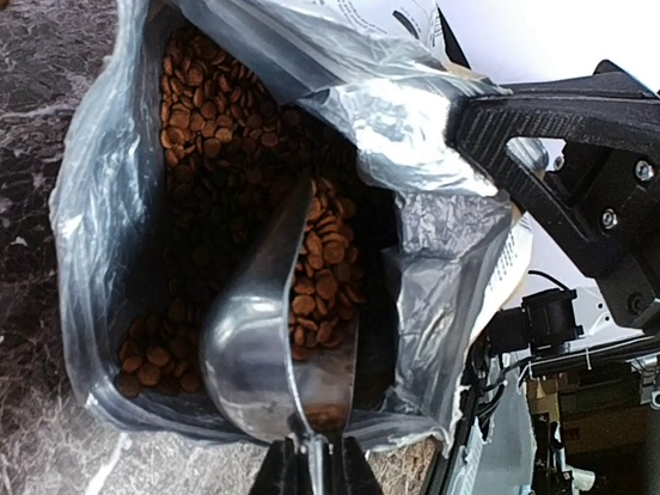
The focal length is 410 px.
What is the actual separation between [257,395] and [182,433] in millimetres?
48

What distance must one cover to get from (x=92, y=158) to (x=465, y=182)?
106 millimetres

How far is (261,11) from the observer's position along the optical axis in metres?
0.07

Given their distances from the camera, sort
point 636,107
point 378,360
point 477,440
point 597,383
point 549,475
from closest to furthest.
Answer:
point 636,107
point 378,360
point 477,440
point 549,475
point 597,383

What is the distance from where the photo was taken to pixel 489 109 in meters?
0.10

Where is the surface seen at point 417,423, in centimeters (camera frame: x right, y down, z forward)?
(2.8, 5.6, 12.1)

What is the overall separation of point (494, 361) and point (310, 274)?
0.53 meters

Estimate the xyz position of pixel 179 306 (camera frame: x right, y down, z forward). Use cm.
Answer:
(-5.5, 2.2, 14.4)

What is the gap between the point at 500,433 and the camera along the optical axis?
56.8cm

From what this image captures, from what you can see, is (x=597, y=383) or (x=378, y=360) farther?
(x=597, y=383)

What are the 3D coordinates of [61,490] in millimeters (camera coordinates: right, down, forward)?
(-91, 85, 103)

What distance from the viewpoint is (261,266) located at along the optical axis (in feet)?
0.36

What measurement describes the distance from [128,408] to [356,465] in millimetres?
82

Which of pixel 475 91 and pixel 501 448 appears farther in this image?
pixel 501 448

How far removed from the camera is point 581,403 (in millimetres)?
3958

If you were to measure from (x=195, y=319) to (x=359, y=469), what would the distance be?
0.09 m

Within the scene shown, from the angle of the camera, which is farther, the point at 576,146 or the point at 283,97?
the point at 576,146

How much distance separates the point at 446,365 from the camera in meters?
0.13

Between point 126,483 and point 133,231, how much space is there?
0.315 ft

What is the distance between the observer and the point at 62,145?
0.14 metres

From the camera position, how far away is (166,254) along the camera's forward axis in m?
0.14

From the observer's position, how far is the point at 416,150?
4.53 inches

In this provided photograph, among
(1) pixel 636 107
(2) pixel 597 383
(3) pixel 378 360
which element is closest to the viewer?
(1) pixel 636 107
